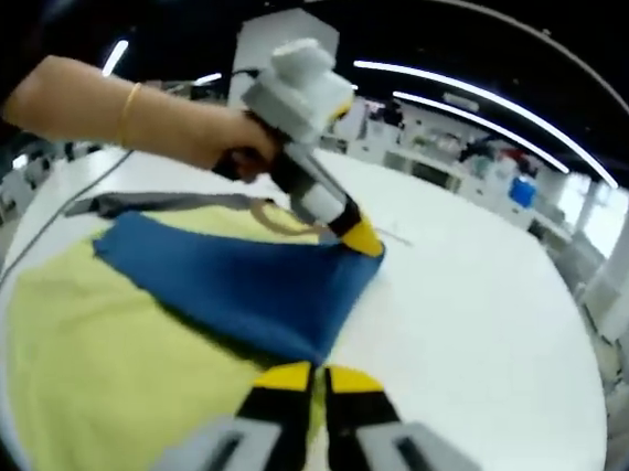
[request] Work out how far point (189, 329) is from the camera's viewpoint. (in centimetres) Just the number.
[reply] 14.2
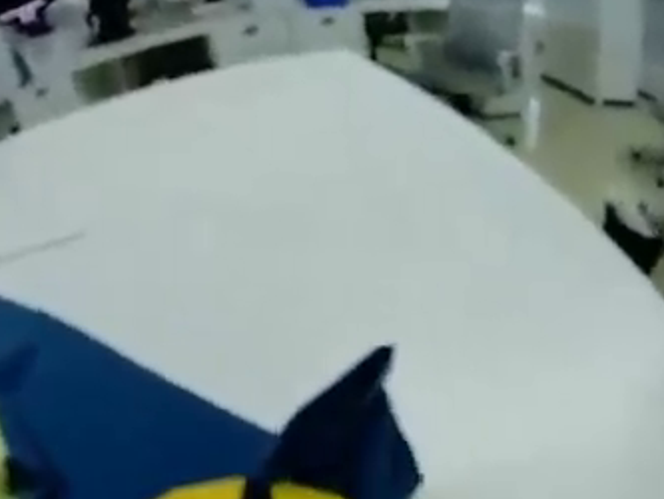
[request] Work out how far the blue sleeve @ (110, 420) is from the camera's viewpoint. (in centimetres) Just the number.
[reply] 18.9
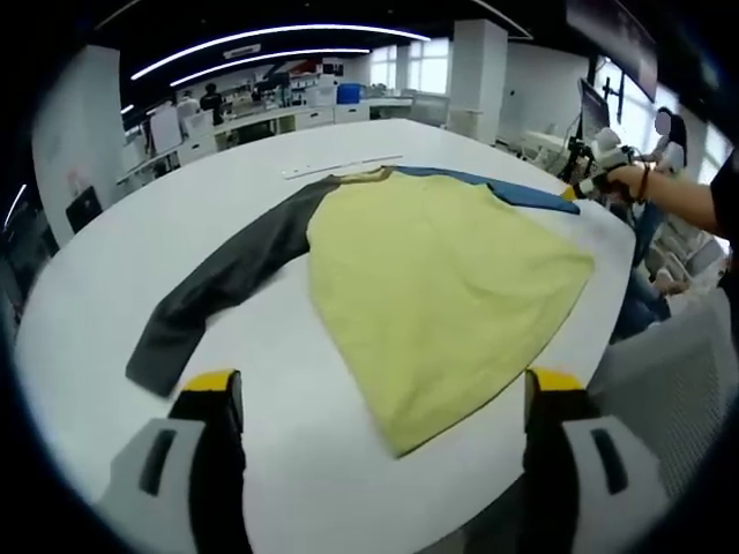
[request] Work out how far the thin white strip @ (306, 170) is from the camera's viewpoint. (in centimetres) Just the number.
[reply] 50.3
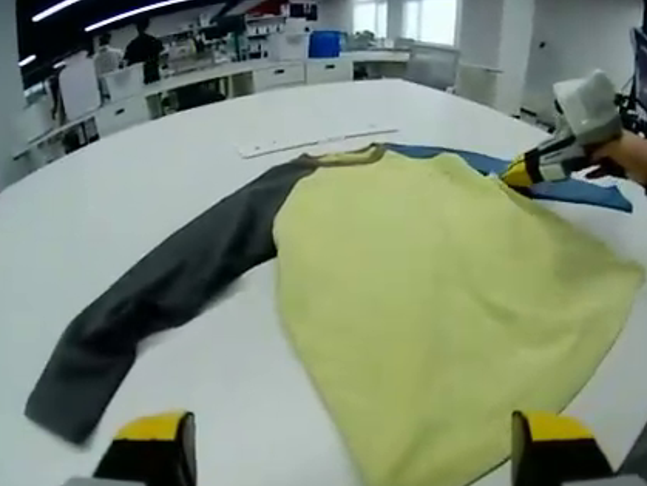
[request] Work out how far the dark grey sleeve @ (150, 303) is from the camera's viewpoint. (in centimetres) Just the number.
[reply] 24.5
